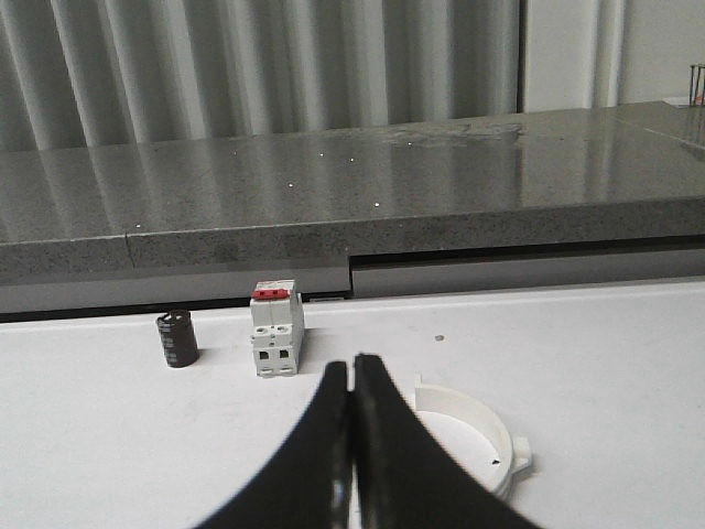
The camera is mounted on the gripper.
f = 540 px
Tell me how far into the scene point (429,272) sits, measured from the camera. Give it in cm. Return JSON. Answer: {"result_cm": 59.8}
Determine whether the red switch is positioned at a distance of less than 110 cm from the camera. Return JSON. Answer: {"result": true}
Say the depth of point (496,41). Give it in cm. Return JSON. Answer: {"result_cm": 107.7}
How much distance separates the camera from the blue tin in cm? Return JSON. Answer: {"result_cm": null}
